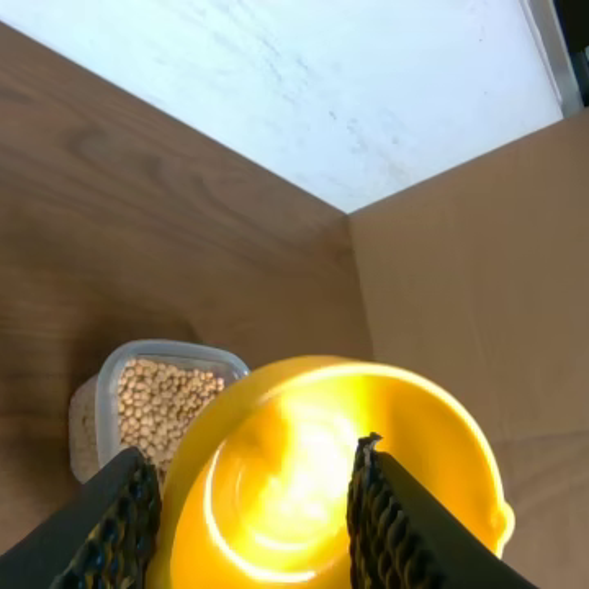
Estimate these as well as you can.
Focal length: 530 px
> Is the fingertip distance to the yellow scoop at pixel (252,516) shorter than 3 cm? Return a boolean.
True
